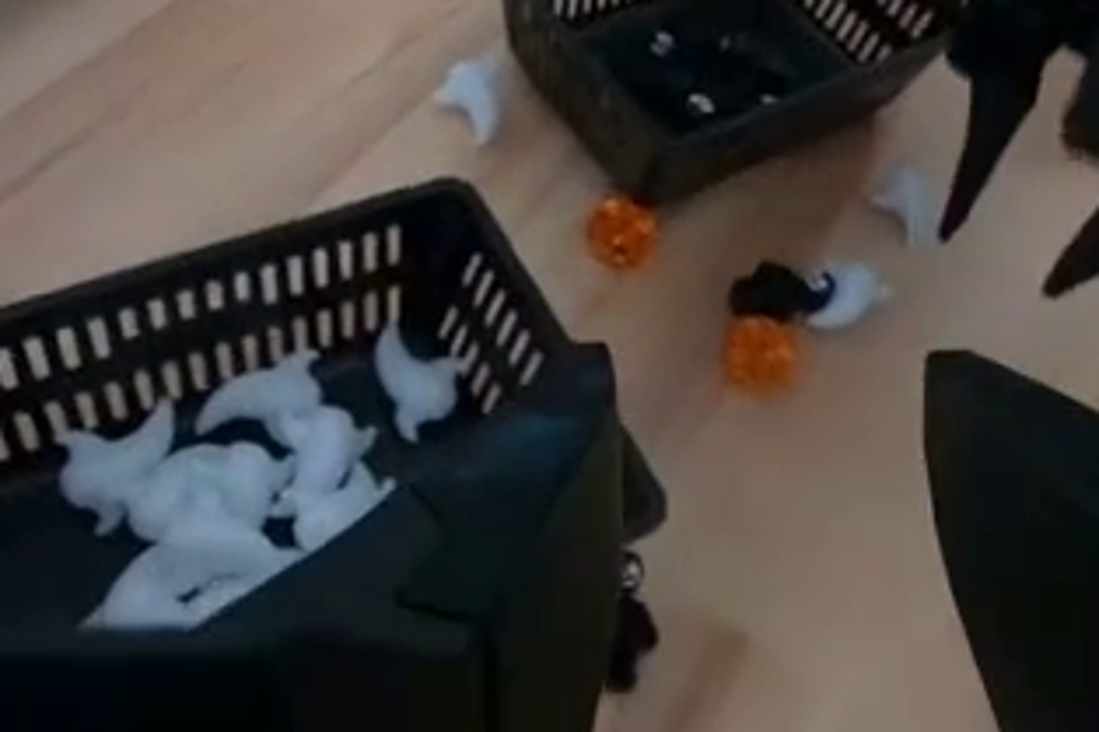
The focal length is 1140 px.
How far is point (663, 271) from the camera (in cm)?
38.0
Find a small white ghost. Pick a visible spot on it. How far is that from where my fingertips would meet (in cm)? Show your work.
Where the fingertips would meet: pixel (803, 410), depth ≈ 11.0 cm
Small white ghost: pixel (421, 380), depth ≈ 31.5 cm
Ahead = object depth − fingertip depth = 31.5 − 11.0 = 20.5 cm
Right of the fingertips ≈ -8.7 cm
Down from the fingertips ≈ 2.8 cm
Distance = √(ahead² + right² + down²) = √(20.5² + (-8.7)² + 2.8²) = 22.4 cm
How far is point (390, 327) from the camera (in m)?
0.32
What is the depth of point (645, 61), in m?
0.42
